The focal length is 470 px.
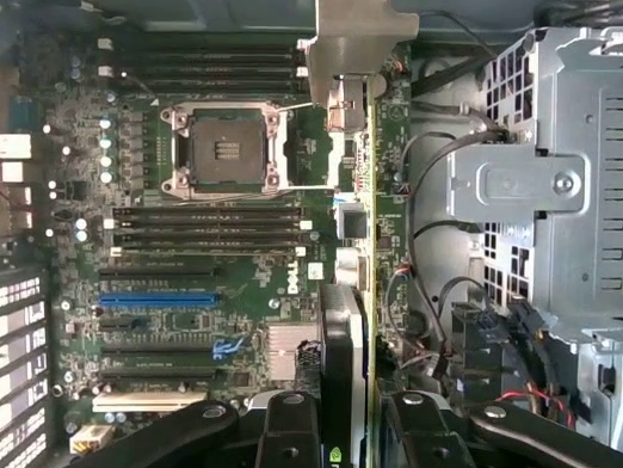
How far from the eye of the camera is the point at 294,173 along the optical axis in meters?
0.363

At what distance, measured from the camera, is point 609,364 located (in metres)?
0.285

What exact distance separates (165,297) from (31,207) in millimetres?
121

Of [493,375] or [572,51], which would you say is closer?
[572,51]

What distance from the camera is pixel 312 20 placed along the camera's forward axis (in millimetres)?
340

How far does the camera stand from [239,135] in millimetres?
364

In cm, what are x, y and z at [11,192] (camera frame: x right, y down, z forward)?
(-22.4, -3.1, 35.3)

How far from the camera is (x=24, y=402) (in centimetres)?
34.8

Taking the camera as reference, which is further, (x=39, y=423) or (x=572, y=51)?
(x=39, y=423)

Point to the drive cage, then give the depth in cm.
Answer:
(563,180), 28.9 cm

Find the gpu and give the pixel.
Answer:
(356, 20)

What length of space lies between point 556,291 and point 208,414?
0.265 m

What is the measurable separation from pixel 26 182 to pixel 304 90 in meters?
0.220

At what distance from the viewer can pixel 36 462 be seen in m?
0.358

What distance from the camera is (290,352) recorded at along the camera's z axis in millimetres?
373

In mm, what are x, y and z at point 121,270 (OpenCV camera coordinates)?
(-148, 28, 369)

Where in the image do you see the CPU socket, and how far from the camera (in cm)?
(228,153), 36.5 cm

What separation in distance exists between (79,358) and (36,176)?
147 mm

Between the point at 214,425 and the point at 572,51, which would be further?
the point at 572,51

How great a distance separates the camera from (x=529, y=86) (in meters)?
0.296
